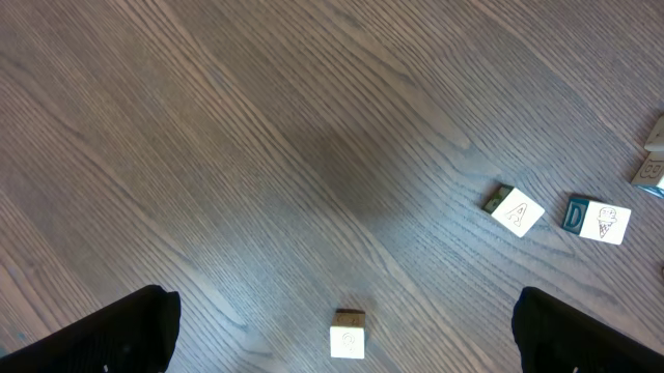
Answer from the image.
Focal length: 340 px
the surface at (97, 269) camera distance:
37.1 cm.
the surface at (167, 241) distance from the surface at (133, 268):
5.3 cm.
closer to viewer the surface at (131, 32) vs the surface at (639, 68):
The surface at (639, 68).
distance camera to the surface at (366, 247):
32.4 cm.
